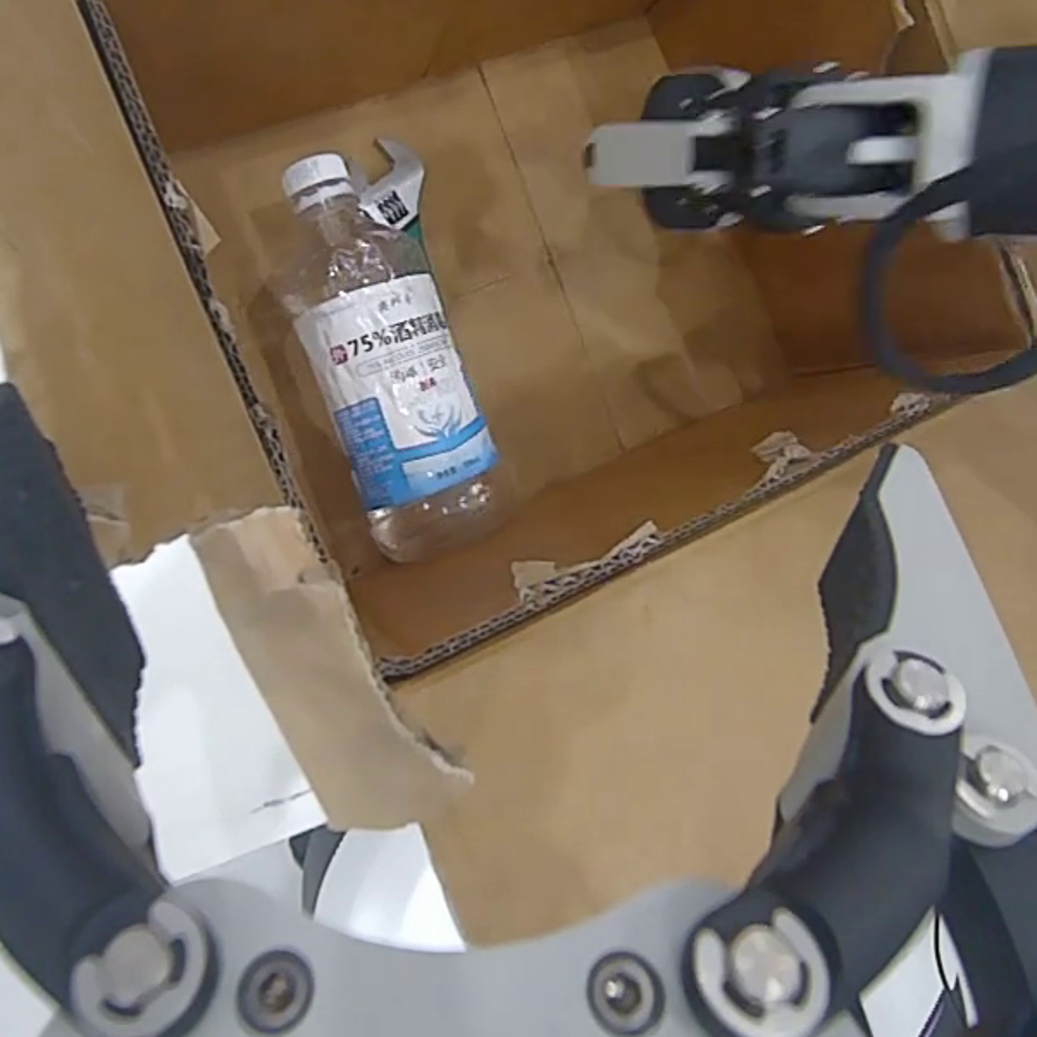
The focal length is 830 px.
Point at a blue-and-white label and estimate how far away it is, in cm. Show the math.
Pixel: (386, 364)
Opposite edges: (360, 291), (437, 492)
Size in the image = √((437 − 360)² + (492 − 291)²) = 215 px
Physical size ≈ 9.1 cm
Distance = focal length × physical size / size in the image = 830 × 9.1 / 215 = 35.1 cm
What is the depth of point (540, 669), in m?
0.254
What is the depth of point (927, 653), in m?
0.089
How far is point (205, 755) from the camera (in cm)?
38.3
